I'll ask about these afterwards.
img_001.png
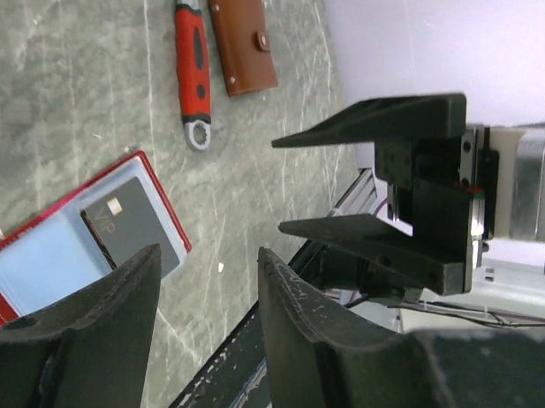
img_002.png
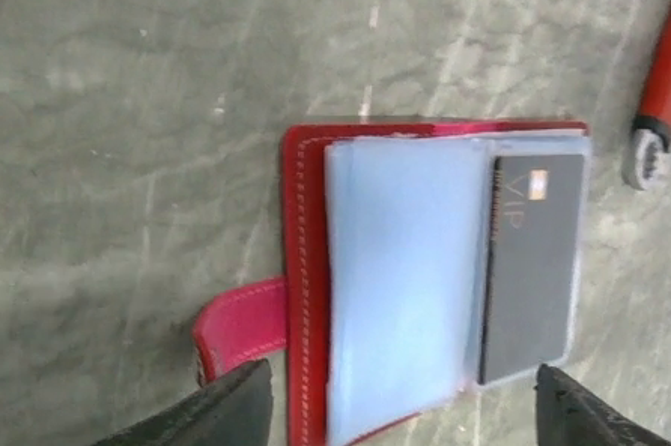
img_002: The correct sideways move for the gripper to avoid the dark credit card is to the left.
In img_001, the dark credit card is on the left.
